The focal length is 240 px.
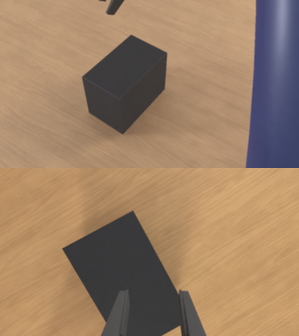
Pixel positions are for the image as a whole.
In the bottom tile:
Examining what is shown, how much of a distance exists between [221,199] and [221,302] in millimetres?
153

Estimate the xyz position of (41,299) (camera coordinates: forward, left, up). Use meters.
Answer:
(0.342, 0.152, -0.067)

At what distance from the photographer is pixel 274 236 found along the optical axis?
352mm

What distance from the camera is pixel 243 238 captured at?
35.0cm

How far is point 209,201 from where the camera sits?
341 millimetres

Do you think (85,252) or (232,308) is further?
(232,308)

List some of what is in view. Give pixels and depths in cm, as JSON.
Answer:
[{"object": "box", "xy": [123, 268], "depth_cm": 24.5}]

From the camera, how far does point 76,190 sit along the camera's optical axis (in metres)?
0.329

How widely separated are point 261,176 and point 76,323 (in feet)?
1.118

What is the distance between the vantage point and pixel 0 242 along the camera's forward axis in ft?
1.084

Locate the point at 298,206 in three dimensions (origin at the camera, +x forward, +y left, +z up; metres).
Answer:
(0.350, -0.221, 0.068)

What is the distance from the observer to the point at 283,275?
36.0 centimetres

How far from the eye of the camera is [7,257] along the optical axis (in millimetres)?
333

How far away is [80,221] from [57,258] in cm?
6.0

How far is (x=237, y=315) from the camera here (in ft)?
1.189

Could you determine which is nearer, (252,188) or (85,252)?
(85,252)

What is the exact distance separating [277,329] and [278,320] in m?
0.014
